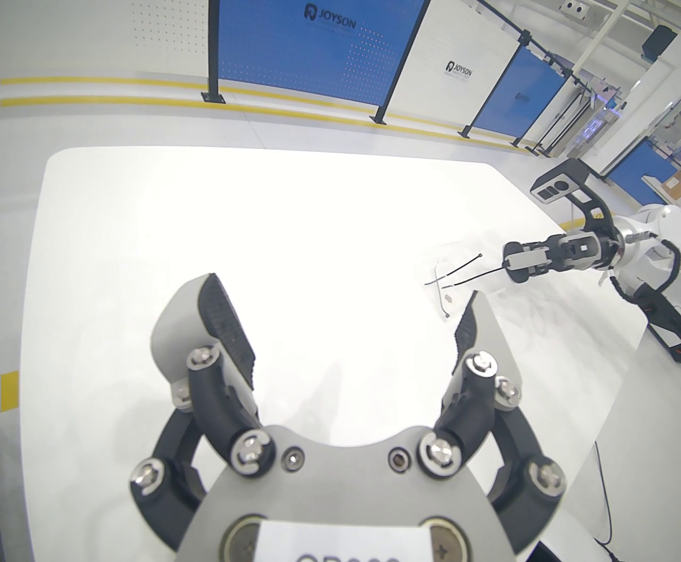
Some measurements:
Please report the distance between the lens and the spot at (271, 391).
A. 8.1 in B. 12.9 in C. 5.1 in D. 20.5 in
A
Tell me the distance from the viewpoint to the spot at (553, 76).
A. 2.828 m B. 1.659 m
A
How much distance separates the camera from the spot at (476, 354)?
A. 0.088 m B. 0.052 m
A
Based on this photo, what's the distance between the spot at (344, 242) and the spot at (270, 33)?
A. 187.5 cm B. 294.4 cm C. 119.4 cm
A
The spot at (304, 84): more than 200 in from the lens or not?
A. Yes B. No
B
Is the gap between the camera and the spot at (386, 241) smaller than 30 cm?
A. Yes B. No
B
